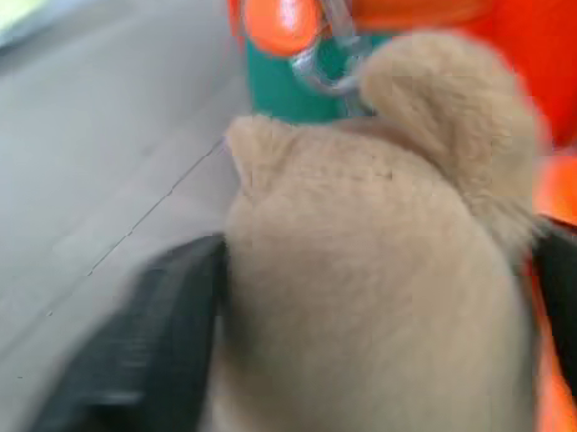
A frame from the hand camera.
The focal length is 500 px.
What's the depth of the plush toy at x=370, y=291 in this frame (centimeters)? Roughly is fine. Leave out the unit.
8
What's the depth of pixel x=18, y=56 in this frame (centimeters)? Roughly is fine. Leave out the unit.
31
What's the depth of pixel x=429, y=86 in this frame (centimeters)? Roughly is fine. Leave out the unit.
8
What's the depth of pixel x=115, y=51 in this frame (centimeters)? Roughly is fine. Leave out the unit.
32
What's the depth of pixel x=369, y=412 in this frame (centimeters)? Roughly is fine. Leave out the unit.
8
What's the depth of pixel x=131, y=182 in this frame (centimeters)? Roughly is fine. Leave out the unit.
25
